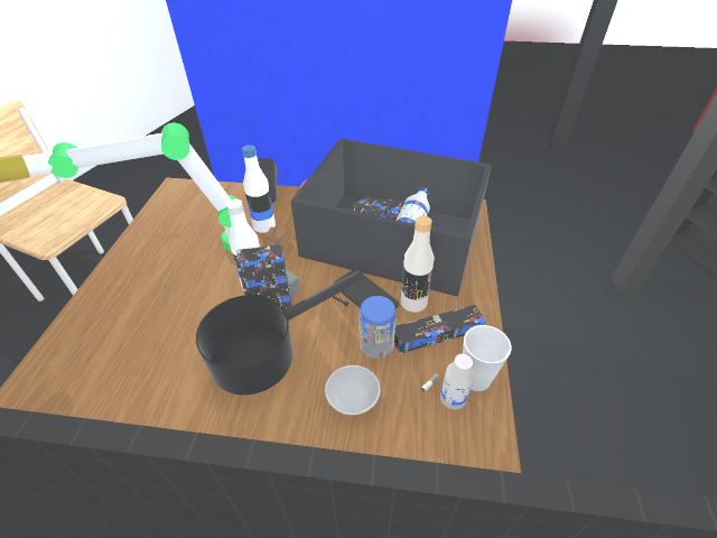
Report the depth value at point [89, 493]. (Unit: centimeters) Number only.
38.7

how far away is the cup @ [489, 350] from the camera in this shot
(Unit: centimeters) Number only.
82.6

Could you work out the distance between the bowl @ [352, 390] and the cup @ [489, 350] in centimeters? Number only.
26.8

Say the depth of the box @ [372, 206]. (Unit: centimeters) Number only.
107.6

How much farther off is the bottle @ [257, 192] than the bowl @ [352, 390] in centimeters? Number only.
24.7

